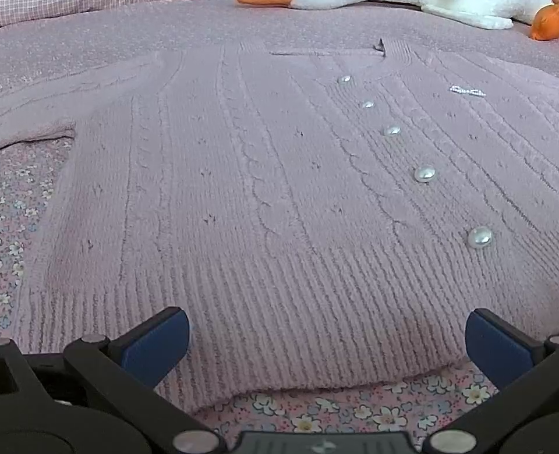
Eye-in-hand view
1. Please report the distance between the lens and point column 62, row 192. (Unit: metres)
About 0.268 m.
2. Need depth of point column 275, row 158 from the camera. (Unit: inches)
It's roughly 11.9 in from the lens.
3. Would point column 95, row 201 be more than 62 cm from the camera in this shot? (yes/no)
no
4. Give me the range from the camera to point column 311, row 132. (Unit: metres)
Point column 311, row 132 sits about 0.337 m away.
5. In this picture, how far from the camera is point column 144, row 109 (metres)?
0.378 m or so.
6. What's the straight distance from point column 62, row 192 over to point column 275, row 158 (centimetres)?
Best guess: 14.9 cm.
